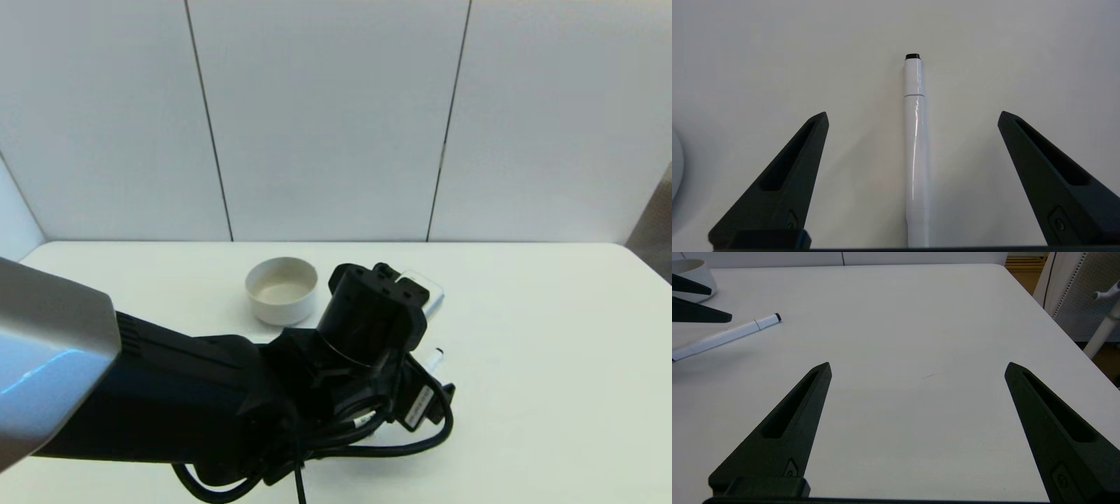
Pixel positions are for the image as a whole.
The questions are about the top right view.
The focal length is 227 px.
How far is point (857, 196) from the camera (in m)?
0.165
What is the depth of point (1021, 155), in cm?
9.9
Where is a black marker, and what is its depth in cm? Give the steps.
Position in the image: (915, 146)
Endpoints: (905, 150), (928, 150)
Size in the image = 928 - 905 = 23 px
True size ≈ 1.7 cm
Depth = focal length × true size / size in the image = 227 × 1.7 / 23 = 16.8 cm
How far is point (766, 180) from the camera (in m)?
0.077
